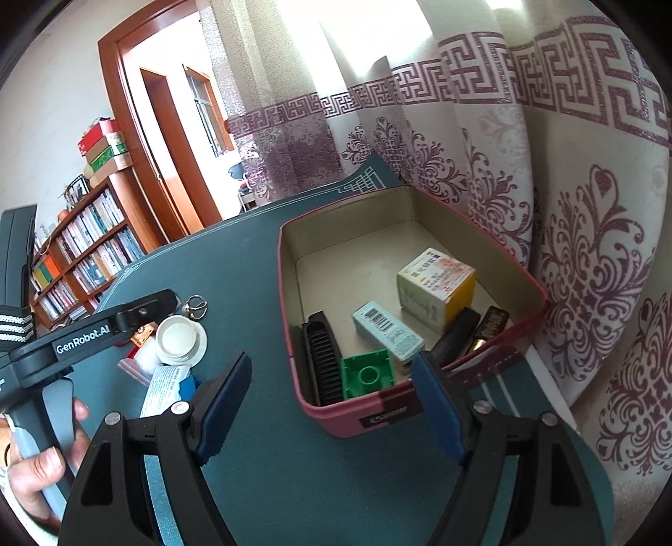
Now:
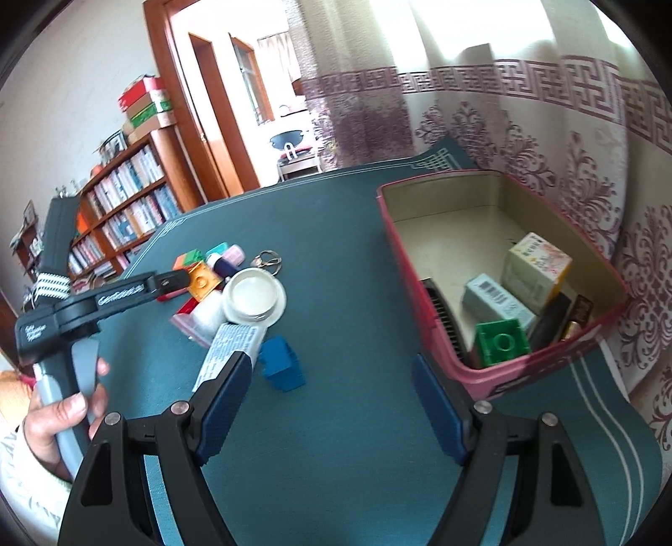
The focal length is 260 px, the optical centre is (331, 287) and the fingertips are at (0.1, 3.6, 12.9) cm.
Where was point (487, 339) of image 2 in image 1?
[350, 373]
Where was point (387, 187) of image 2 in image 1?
[291, 222]
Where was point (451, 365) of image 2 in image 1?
[301, 404]
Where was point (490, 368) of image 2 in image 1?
[337, 404]
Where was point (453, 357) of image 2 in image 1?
[300, 397]
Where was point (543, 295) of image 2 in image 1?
[439, 315]
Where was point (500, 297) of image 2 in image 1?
[385, 324]
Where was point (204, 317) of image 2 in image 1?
[143, 360]
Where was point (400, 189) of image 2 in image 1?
[305, 223]
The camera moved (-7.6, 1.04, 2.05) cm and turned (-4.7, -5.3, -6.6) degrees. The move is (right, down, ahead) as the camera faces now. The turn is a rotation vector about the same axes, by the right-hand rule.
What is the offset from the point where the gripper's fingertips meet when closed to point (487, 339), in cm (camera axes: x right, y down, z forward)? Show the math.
Match in image 1: (350, 373)
Lens distortion: too large to triangulate
Estimated depth ≈ 14.2 cm
Right of the camera ≈ 10.0 cm
Down from the camera ≈ 3.3 cm
From the fingertips = (right, down, depth) - fingertips = (10.0, 3.3, 14.2) - (0.1, 3.6, 12.9) = (9.9, -0.3, 1.3) cm
Would closing now pinch that exact spot? no
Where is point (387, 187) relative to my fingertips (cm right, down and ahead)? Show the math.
Match in image 1: (291, 222)
Lens distortion: too large to triangulate
Estimated depth ≈ 28.3 cm
Right of the camera ≈ 6.6 cm
Down from the camera ≈ -11.8 cm
From the fingertips = (right, down, depth) - fingertips = (6.6, -11.8, 28.3) - (0.1, 3.6, 12.9) = (6.5, -15.4, 15.4) cm
Would closing now pinch that exact spot? no
